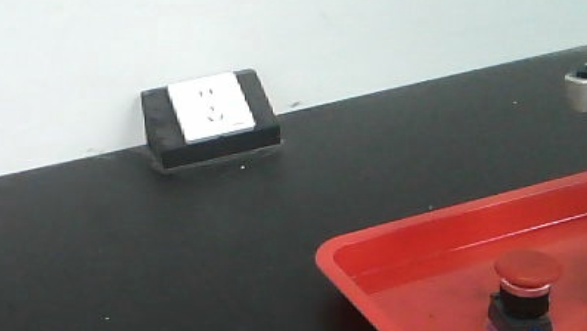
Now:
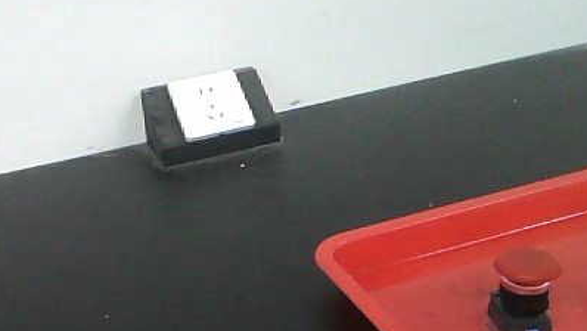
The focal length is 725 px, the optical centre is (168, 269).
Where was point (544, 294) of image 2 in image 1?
[545, 296]
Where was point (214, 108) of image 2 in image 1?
[214, 110]
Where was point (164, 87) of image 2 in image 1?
[164, 89]
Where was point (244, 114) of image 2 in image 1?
[244, 116]
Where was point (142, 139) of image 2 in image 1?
[142, 141]
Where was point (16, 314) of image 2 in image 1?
[16, 315]
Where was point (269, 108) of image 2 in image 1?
[269, 110]
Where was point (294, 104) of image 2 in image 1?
[294, 106]
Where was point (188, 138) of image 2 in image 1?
[188, 140]
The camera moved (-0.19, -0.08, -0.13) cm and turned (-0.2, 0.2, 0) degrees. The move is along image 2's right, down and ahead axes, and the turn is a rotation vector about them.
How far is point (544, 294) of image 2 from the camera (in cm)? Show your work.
Match in image 1: (545, 296)
Lens distortion: small
Without the rotation = (545, 296) rotated by (0.2, -0.2, 0) degrees = (542, 293)
Disparity in x = 542 − 544 = -2 px, too small to triangulate
Depth ≈ 46.3 cm
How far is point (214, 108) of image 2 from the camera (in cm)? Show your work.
Match in image 1: (214, 110)
Lens distortion: small
Without the rotation = (214, 110) rotated by (0.2, -0.2, 0) degrees = (211, 107)
Disparity in x = 211 − 214 = -3 px, too small to triangulate
Depth ≈ 86.3 cm
